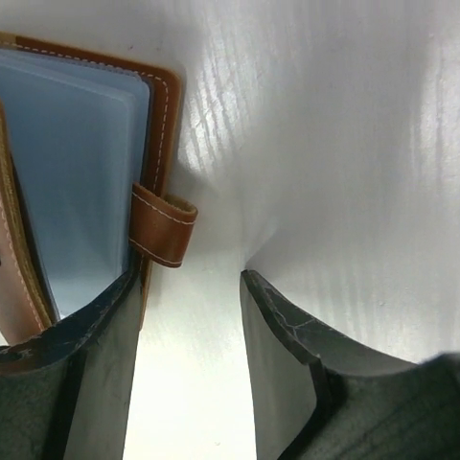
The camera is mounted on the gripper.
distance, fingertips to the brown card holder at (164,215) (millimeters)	31
